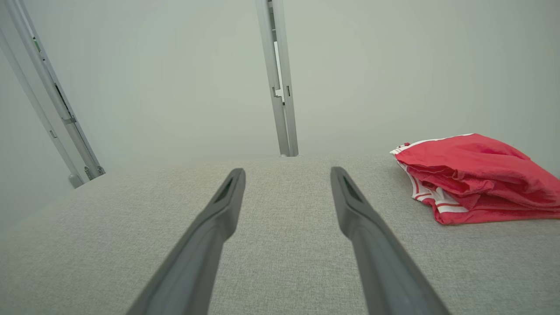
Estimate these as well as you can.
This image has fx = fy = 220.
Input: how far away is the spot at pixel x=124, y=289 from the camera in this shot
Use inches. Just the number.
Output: 10.0
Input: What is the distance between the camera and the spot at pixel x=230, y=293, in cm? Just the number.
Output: 23.1
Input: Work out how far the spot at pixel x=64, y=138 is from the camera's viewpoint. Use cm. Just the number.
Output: 99.3
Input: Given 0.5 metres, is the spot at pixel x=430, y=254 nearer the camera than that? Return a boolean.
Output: true
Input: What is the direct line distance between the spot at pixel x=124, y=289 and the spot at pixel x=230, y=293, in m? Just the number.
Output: 0.138
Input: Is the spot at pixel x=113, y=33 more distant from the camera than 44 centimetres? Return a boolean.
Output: true
